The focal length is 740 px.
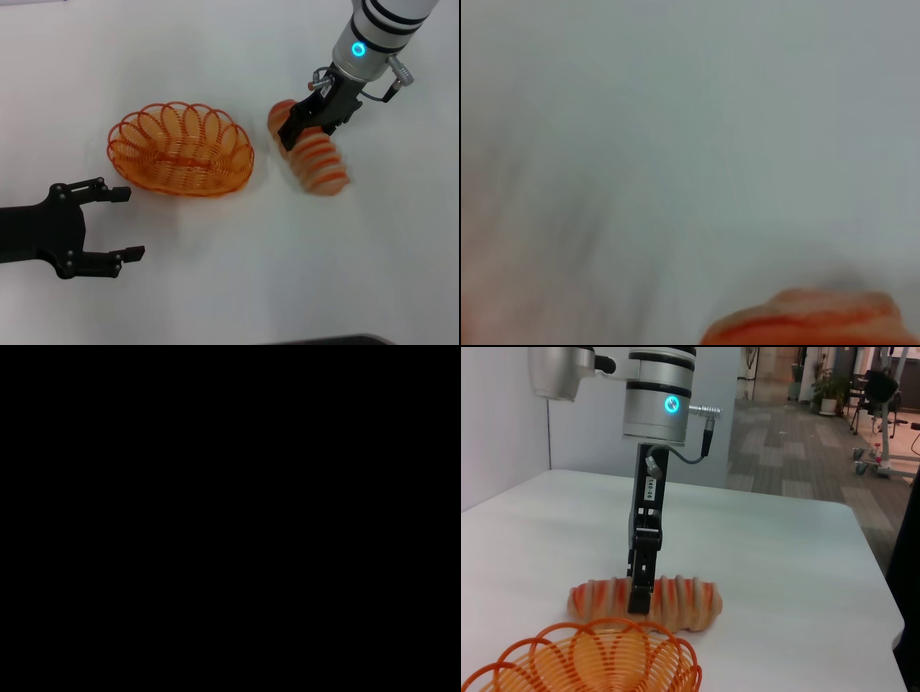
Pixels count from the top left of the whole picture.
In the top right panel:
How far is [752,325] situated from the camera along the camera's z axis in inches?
7.11

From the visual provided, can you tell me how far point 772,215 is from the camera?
0.691ft

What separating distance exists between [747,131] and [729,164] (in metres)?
0.011

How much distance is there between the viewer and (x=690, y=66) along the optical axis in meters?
0.219

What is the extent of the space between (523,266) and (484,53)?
0.217ft

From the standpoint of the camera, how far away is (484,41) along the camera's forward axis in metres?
0.227

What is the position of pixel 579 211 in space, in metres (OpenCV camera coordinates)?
(-0.032, 0.011, 0.217)

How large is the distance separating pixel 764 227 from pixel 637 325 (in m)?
0.046

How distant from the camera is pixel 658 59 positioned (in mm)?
220

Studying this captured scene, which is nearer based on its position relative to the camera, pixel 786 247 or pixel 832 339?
pixel 832 339

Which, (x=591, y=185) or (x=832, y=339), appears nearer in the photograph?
(x=832, y=339)

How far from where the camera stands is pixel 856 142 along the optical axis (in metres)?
0.211

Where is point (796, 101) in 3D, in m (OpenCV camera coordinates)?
(0.030, -0.020, 0.214)

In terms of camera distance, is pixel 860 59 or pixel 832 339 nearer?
pixel 832 339

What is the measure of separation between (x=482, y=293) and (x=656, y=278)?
0.172 ft

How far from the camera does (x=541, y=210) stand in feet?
0.715

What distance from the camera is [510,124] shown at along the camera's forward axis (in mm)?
222

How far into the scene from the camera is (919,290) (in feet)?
0.667

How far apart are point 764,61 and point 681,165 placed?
0.038 meters

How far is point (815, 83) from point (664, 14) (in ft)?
0.159

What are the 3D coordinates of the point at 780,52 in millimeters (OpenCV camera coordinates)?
(26, -34, 217)
